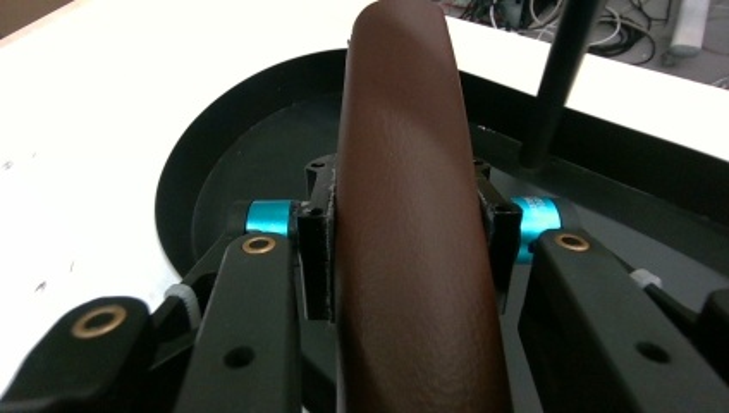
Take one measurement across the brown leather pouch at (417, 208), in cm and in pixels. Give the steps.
Real span ≈ 3.2 cm
Endpoints: (337, 218), (478, 202)
Apparent span = √((478 - 337)² + (218 - 202)²) = 142 px
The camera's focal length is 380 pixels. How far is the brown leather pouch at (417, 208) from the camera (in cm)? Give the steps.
Distance from the camera = focal length × real span / apparent span = 380 × 3.2 / 142 = 8.6 cm
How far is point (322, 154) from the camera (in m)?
0.202
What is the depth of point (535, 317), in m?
0.076
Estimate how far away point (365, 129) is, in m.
0.090
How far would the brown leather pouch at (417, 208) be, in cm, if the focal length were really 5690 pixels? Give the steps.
Distance from the camera = focal length × real span / apparent span = 5690 × 3.2 / 142 = 128.2 cm
